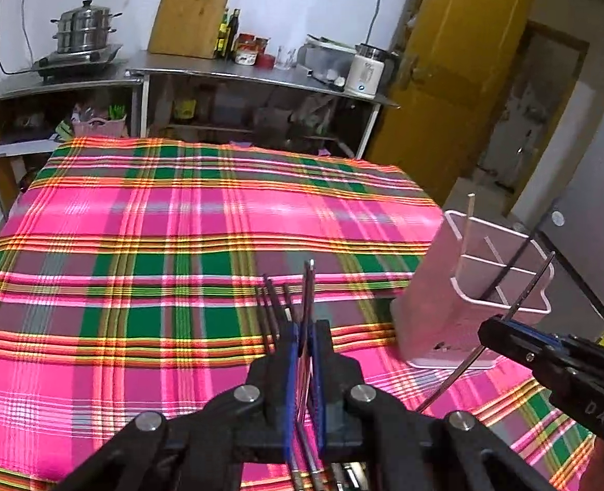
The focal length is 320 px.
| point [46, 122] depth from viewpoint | 929 millimetres |
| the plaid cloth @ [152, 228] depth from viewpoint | 365 millimetres |
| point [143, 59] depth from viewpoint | 1064 millimetres |
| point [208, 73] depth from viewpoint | 1019 millimetres |
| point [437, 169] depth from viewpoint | 1884 millimetres |
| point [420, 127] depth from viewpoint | 1598 millimetres |
